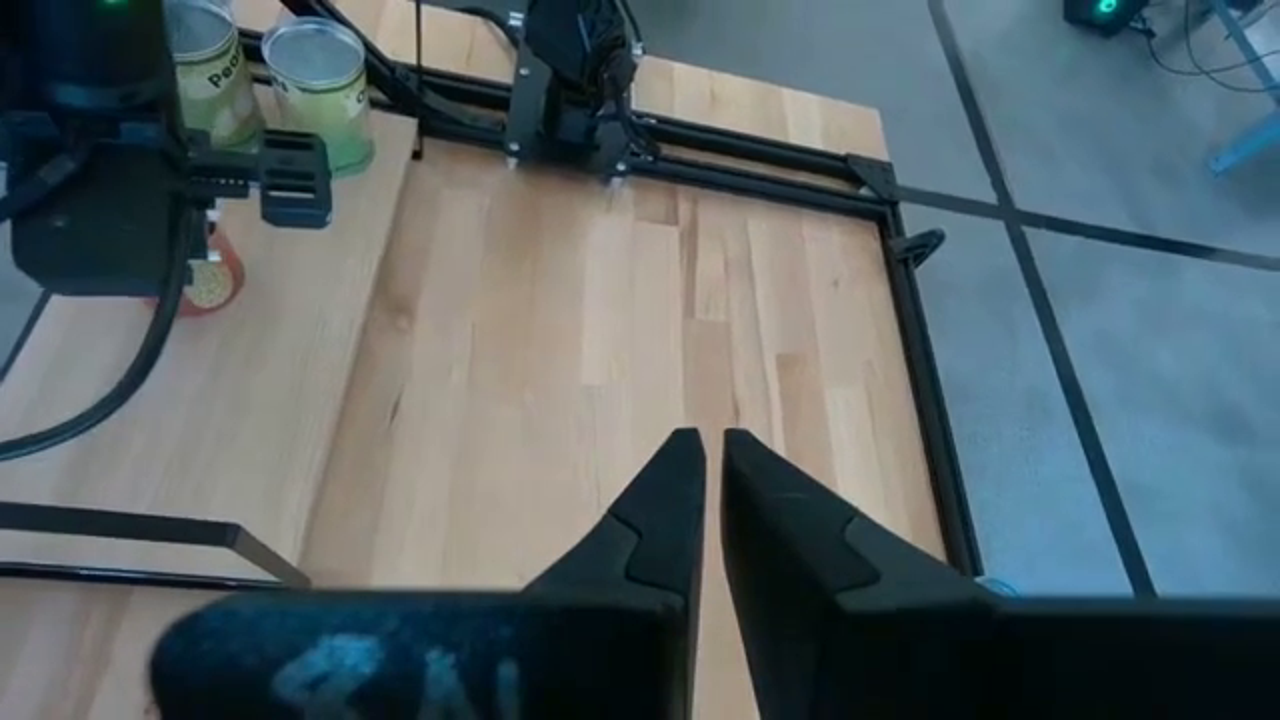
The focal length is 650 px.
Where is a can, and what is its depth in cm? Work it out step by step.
Position in the image: (313, 51)
Edge pixels: (281, 106), (364, 86)
Size in pixels = sqrt((364 - 281)**2 + (106 - 86)**2) = 85 px
Actual size ~ 6.1 cm
Depth = focal length * actual size / size in pixels = 650 * 6.1 / 85 = 46.6 cm
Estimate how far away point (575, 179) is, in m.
0.661
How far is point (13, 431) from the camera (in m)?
0.391
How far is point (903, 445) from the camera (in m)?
0.616
